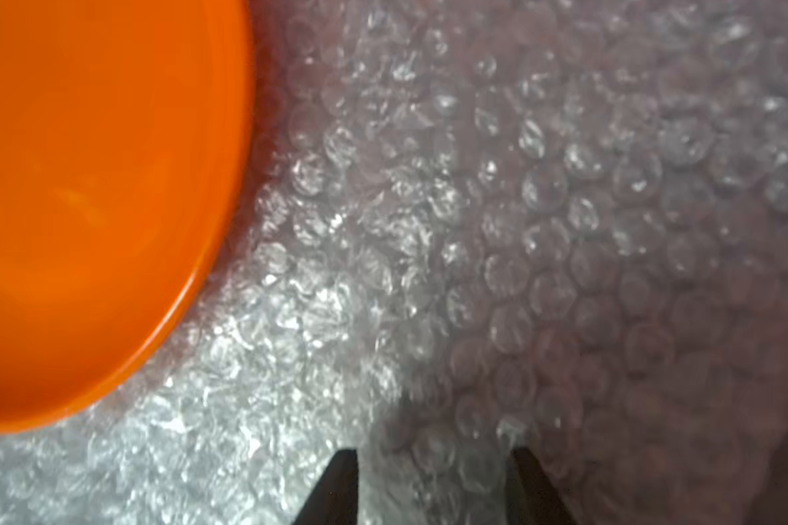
Could you tell me how far to the left or right the bubble wrap near 603,45 is from the fingers? Use cm. Answer in JSON. Count right as positive. Answer: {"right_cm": 3.8}
Up-down offset from the TCP line to the orange plate near 25,61, per the wrist camera? Use cm. Answer in JSON. Count up as positive. Answer: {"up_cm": 6.9}
How much further along its pointing direction must the tool tip go to reach the level of the orange plate near 25,61? Use cm. Answer in JSON. Answer: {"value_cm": 6.8}
What is the vertical displacement of the bubble wrap near 603,45 from the gripper axis in the tool frame? Use cm. Answer in JSON. Positive means up. Answer: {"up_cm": 7.6}
Determine if the orange plate near 25,61 is positioned left of the end effector. Answer in JSON. Answer: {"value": true}
From the fingertips, how far forward (along the gripper axis) is the bubble wrap near 603,45? Use cm. Answer in JSON. Answer: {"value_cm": 4.0}
